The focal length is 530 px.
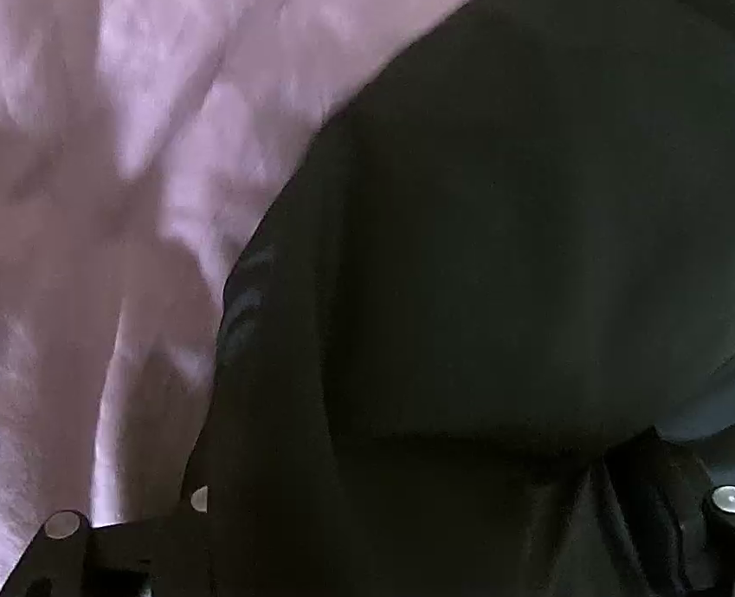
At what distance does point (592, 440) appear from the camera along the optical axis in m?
0.09

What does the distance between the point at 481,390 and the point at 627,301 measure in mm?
32

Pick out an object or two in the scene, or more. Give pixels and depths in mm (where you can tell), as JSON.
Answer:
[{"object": "large black garment", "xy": [532, 275], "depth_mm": 94}, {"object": "pink bedsheet", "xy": [30, 58]}]

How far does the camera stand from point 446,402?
94mm

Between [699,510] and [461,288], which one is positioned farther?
[461,288]

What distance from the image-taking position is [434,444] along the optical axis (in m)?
0.10

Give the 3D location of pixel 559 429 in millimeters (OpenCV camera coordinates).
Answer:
(34, 25, 92)

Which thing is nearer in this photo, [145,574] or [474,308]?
[145,574]

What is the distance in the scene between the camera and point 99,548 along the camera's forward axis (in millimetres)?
75

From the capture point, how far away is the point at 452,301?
0.313ft

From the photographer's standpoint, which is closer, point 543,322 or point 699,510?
point 699,510

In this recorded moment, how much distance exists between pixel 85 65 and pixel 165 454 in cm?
10.1

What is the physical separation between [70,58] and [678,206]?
0.15 meters

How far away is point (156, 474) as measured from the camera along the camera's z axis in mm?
129

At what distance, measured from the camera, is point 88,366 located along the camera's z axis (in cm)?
12.0

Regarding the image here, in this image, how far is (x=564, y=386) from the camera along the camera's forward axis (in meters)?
0.09

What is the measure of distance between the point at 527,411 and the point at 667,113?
69 mm

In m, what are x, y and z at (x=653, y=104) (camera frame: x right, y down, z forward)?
(0.059, -0.041, 0.096)
